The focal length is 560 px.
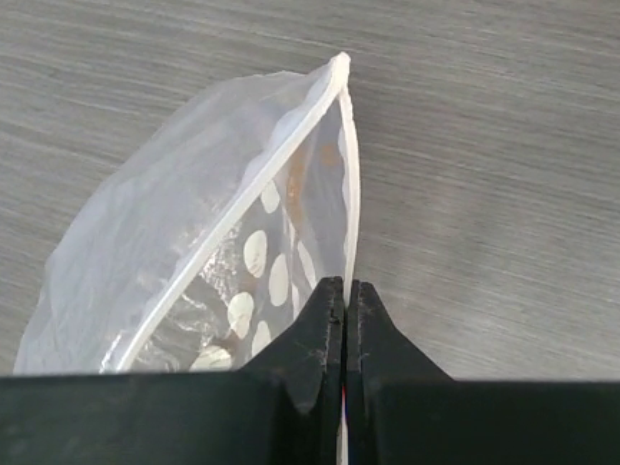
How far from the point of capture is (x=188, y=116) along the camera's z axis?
358mm

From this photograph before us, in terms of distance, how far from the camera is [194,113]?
356 millimetres

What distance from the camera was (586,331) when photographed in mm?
297

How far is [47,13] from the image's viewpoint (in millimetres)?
400

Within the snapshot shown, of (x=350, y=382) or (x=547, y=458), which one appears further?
(x=350, y=382)

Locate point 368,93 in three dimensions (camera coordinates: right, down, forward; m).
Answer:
(0.035, -0.082, 0.330)

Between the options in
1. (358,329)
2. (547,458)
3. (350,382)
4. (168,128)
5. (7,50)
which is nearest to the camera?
(547,458)

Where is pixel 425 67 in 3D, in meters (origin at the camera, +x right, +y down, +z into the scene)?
(0.067, -0.095, 0.319)

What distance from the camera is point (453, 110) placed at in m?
0.315

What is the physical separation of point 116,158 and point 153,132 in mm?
34

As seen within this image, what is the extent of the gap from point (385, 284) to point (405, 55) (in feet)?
0.443

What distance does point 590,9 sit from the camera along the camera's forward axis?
288 mm

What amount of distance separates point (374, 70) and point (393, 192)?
73mm

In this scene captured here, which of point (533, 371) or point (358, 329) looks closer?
point (358, 329)

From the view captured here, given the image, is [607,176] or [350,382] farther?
[607,176]

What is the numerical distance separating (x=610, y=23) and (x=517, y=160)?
0.287 ft

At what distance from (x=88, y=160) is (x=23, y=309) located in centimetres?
12.0

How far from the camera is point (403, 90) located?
32.4cm

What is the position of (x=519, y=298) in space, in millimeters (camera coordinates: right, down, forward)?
(118, 37, 308)

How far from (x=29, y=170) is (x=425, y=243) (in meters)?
0.284

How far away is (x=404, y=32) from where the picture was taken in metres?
0.322

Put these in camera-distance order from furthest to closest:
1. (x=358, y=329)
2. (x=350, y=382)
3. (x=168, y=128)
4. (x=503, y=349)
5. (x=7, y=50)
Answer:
(x=7, y=50), (x=168, y=128), (x=503, y=349), (x=358, y=329), (x=350, y=382)

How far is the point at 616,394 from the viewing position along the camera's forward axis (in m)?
0.032
